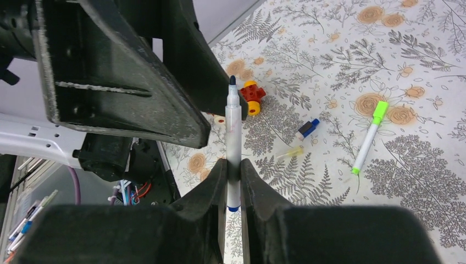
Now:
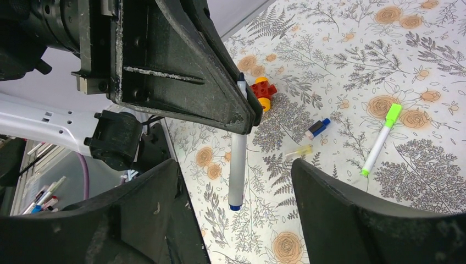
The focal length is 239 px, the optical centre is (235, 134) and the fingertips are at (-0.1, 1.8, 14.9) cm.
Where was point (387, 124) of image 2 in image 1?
[375, 121]
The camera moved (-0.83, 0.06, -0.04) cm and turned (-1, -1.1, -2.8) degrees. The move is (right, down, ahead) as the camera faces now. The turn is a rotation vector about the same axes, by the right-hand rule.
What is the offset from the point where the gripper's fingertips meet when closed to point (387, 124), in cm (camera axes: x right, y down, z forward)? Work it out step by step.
In image 1: (375, 121)
Lens distortion: small
Corrected for the turn = (375, 121) rotated by (1, 1.1, 2.8) degrees = (382, 124)
Disparity in x = 382 - 387 = -5 px, too small to triangulate
Depth by eye: about 31.4 cm
Right of the camera: about 20.3 cm
Down from the camera: about -1.4 cm
From the fingertips = (right, down, depth) - fingertips = (20.3, -1.4, 31.4) - (-0.1, 1.8, 14.9) = (20.4, -3.2, 16.5) cm
Would closing now pinch that exact spot? no
